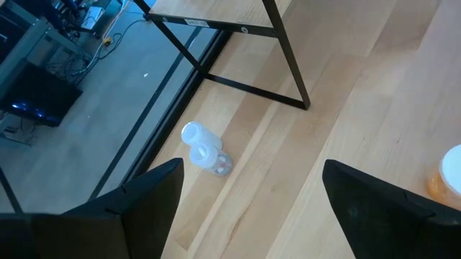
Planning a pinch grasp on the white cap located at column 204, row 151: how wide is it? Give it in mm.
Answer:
roughly 37 mm
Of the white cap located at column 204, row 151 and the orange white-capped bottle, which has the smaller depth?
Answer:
the orange white-capped bottle
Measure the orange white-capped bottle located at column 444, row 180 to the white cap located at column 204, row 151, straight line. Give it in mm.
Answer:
roughly 229 mm
